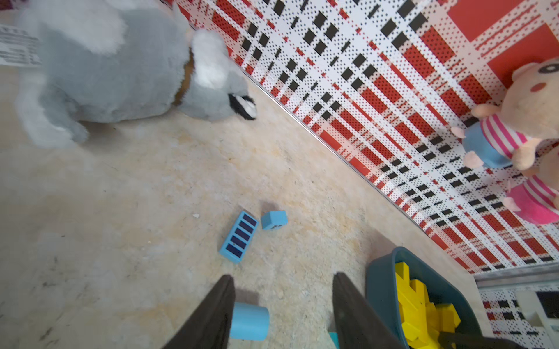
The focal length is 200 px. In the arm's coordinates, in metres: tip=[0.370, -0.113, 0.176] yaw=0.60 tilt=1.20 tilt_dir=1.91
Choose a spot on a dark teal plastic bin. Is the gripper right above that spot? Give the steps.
Dark teal plastic bin: pixel (381, 295)
Spot straight below the gripper: (195, 310)
Error right in the image ≈ 0.264 m
Error up in the image ≈ 0.027 m
Image right, in the arm's axes = (cos(yaw), sin(yaw)) = (cos(0.60), sin(0.60)) = (0.825, 0.565)
Image up, in the arm's axes = (-sin(yaw), cos(yaw)) = (-0.565, 0.825)
Move = error right · image right + error up · image up = 0.264 · (0.825, 0.565) + 0.027 · (-0.565, 0.825) = (0.203, 0.171) m
Goal = tip + move = (0.370, -0.113) + (0.203, 0.171) = (0.573, 0.058) m
Length of the move = √(0.203² + 0.171²) = 0.265 m
Lined up (within 0.02 m)? 0.265 ≥ 0.02, so no
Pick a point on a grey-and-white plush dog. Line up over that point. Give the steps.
Grey-and-white plush dog: pixel (115, 73)
Spot straight below the gripper: (195, 310)
Error right in the image ≈ -0.139 m
Error up in the image ≈ 0.165 m
Image right, in the arm's axes = (cos(yaw), sin(yaw)) = (cos(0.60), sin(0.60)) = (0.825, 0.565)
Image up, in the arm's axes = (-sin(yaw), cos(yaw)) = (-0.565, 0.825)
Move = error right · image right + error up · image up = -0.139 · (0.825, 0.565) + 0.165 · (-0.565, 0.825) = (-0.208, 0.058) m
Goal = tip + move = (0.370, -0.113) + (-0.208, 0.058) = (0.162, -0.055) m
Length of the move = √((-0.208)² + 0.058²) = 0.216 m
Already lined up (within 0.02 m)? 0.216 ≥ 0.02, so no
